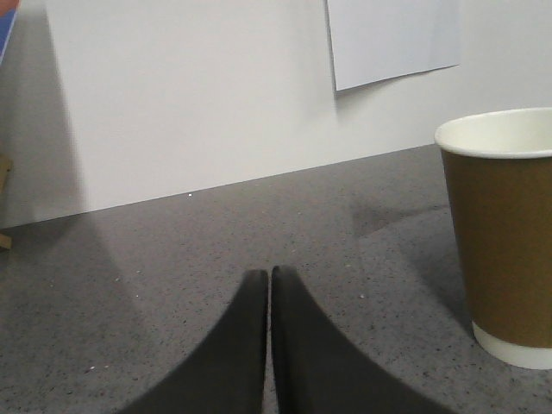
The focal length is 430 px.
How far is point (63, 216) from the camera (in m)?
0.634
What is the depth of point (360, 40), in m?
0.603
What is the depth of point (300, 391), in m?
0.064
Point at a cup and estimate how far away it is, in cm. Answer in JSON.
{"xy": [497, 153], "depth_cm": 20.0}
